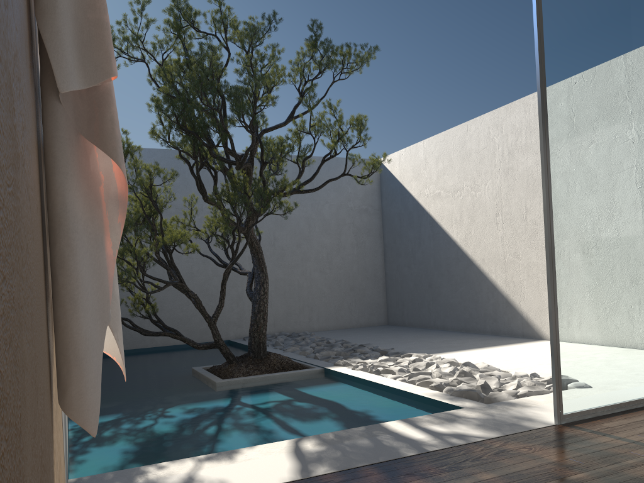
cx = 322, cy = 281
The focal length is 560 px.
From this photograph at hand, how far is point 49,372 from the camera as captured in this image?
1.07 metres

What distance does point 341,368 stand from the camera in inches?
197

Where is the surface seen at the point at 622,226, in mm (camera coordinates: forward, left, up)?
(3082, -1664, 306)

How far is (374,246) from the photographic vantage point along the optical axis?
9.17m

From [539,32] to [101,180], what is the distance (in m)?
2.48

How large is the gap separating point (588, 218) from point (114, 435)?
295 cm

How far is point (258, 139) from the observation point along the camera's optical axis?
475 cm

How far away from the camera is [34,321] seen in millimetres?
676

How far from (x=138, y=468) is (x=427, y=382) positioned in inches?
85.6

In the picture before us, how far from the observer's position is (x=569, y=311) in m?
2.90

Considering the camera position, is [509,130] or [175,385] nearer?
[175,385]

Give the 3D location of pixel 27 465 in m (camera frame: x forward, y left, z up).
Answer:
(0.47, 0.25, -0.16)

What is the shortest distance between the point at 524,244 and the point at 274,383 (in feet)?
11.4

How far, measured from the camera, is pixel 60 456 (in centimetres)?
142

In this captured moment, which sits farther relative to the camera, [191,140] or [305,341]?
[305,341]

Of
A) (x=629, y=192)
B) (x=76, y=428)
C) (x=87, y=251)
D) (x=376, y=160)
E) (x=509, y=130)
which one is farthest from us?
(x=509, y=130)

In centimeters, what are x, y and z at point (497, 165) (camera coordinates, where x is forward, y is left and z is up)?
(675, -213, 142)

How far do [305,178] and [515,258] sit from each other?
3566 millimetres

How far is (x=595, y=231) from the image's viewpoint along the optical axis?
118 inches

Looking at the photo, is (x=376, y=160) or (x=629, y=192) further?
(x=376, y=160)

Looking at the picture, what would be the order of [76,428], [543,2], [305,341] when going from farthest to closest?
[305,341] → [76,428] → [543,2]

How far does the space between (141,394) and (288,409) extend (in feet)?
4.83

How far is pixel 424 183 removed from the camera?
319 inches
